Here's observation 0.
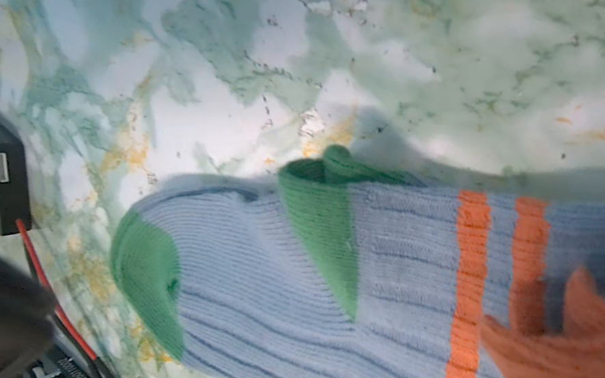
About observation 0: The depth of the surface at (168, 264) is 24 cm.
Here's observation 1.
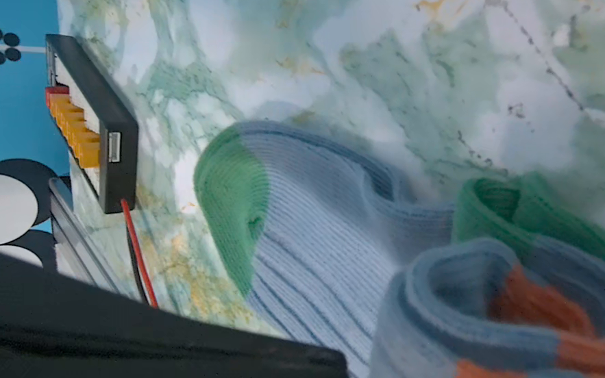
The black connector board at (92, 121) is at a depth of 36 cm.
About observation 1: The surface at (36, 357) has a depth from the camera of 8 cm.
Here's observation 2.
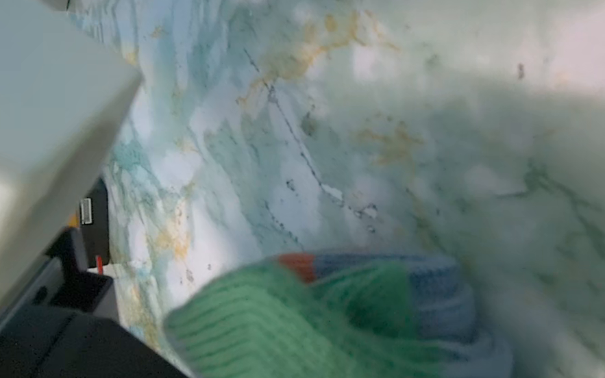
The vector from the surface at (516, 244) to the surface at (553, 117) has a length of 2 cm.
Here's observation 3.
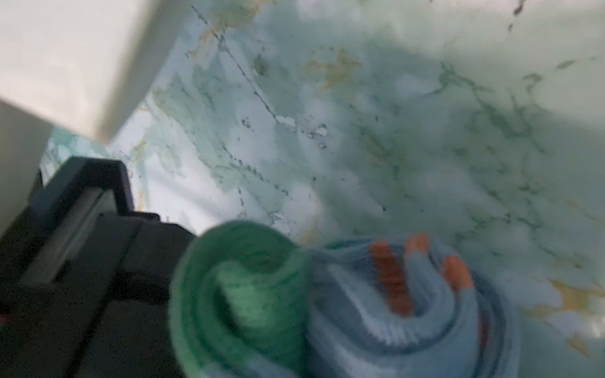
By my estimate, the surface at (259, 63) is 17 cm from the camera.
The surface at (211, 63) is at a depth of 19 cm.
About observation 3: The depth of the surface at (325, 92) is 14 cm.
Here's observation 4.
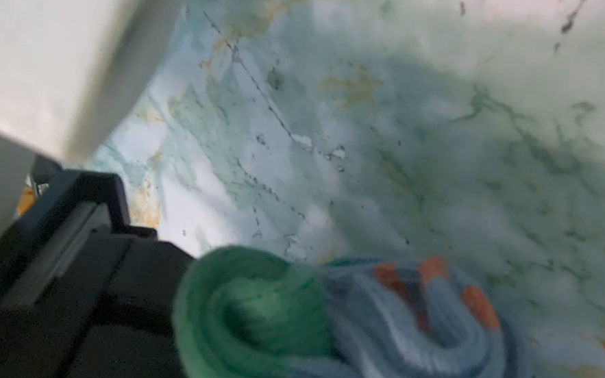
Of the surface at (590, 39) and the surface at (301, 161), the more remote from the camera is the surface at (301, 161).
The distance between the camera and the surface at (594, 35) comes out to 7 cm.
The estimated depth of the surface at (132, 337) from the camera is 10 cm.
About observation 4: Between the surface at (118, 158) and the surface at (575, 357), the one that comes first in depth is the surface at (575, 357).
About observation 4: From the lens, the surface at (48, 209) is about 13 cm away.
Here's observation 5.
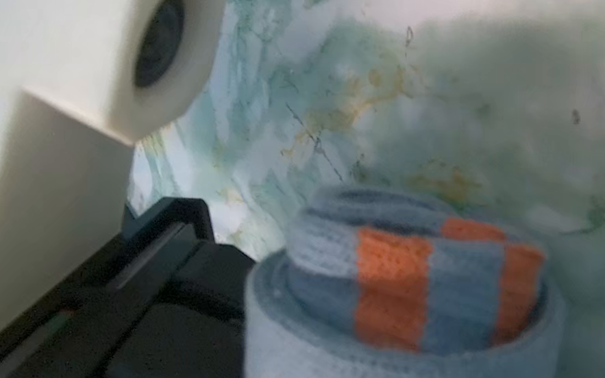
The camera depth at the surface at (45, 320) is 11 cm.
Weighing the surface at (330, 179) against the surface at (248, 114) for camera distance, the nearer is the surface at (330, 179).
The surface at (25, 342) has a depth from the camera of 11 cm.
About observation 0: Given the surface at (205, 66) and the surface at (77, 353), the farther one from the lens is the surface at (77, 353).
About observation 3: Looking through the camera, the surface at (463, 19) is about 10 cm away.
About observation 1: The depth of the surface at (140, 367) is 9 cm.
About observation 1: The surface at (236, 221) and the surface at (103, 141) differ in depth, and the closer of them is the surface at (236, 221).
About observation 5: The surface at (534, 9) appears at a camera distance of 9 cm.
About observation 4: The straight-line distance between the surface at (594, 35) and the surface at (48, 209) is 13 cm.
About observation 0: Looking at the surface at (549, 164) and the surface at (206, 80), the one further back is the surface at (206, 80).
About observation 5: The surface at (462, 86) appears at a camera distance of 10 cm.
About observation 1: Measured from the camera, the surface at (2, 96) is 56 cm away.
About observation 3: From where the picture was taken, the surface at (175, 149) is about 23 cm away.
